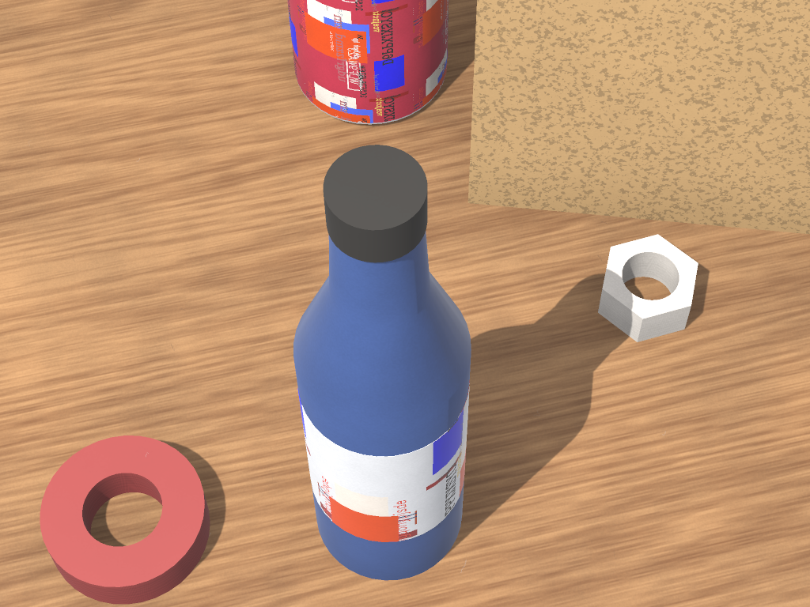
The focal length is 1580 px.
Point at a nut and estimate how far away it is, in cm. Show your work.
Position in the image: (658, 267)
Opposite edges: (637, 341), (659, 235)
Size in the image = sqrt((659 - 637)^2 + (341 - 235)^2) = 108 px
Actual size: about 4.9 cm
Depth = focal length * actual size / size in the image = 1580 * 4.9 / 108 = 71.7 cm
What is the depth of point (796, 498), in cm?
65.4
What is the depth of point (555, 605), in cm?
63.1
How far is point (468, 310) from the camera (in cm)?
70.2
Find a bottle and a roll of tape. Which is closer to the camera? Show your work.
Bottle: pixel (383, 375), depth: about 50.5 cm
Roll of tape: pixel (141, 559), depth: about 62.2 cm
Compare the depths: 50.5 < 62.2
Closer to the camera: bottle
